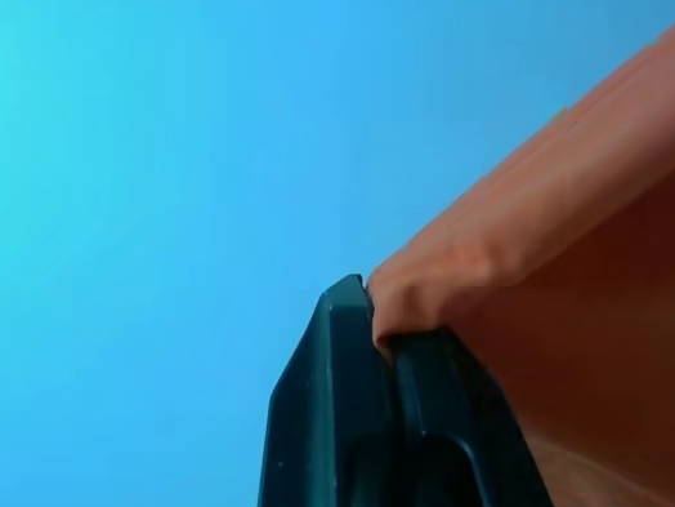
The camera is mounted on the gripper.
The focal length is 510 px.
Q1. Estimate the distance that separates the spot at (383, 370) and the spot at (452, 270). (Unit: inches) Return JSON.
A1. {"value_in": 0.7}

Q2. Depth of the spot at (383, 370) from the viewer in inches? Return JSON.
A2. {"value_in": 2.6}

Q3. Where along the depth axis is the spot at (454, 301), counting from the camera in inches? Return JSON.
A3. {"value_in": 2.9}

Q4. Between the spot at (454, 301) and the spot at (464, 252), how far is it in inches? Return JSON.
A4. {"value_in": 0.3}

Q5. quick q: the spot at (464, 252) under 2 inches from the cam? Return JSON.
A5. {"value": false}

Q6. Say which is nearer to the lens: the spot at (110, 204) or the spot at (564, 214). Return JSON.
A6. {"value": "spot at (564, 214)"}

